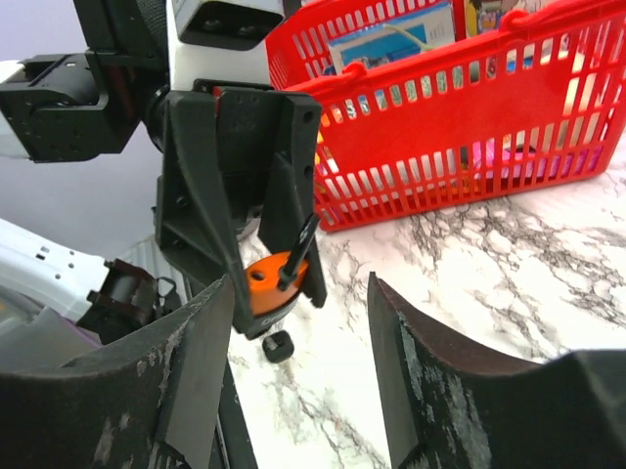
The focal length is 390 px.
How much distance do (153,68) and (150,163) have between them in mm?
472

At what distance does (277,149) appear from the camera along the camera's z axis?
0.782 feet

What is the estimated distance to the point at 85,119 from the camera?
0.842 feet

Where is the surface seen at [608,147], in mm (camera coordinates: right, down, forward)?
(340, -104, 440)

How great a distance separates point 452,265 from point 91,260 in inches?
16.82

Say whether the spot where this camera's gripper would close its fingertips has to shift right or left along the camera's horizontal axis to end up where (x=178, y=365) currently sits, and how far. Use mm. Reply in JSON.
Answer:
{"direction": "left", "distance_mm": 26}

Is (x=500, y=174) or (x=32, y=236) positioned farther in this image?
(x=500, y=174)

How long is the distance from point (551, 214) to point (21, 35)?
0.73 m

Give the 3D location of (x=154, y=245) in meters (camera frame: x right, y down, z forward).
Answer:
(-0.310, 0.018, 0.736)

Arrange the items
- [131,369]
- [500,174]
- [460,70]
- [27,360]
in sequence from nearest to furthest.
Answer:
[131,369] < [460,70] < [500,174] < [27,360]

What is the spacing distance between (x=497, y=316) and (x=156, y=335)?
39.9 cm

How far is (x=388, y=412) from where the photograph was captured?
10.9cm

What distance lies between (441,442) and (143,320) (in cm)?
45.3

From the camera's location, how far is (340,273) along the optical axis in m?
0.53

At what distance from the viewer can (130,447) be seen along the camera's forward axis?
2.68 inches

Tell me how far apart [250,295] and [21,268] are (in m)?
0.32

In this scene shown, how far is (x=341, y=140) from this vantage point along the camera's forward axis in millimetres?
443

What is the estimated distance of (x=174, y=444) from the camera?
86 millimetres

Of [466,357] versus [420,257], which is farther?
[420,257]

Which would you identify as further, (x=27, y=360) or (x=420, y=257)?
(x=27, y=360)

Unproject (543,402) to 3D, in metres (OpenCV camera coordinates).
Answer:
(0.024, 0.017, 0.040)

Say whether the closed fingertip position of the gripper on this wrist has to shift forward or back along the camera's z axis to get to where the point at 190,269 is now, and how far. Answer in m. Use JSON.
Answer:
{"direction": "forward", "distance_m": 0.077}

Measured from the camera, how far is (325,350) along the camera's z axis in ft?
1.49

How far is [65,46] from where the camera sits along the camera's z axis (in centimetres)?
54.2

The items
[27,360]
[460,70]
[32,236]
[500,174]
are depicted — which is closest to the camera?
[460,70]

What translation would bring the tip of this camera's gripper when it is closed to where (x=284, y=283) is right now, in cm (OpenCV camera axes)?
(-1.1, 0.6, 5.7)

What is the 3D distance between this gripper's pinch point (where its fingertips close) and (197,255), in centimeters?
10.2
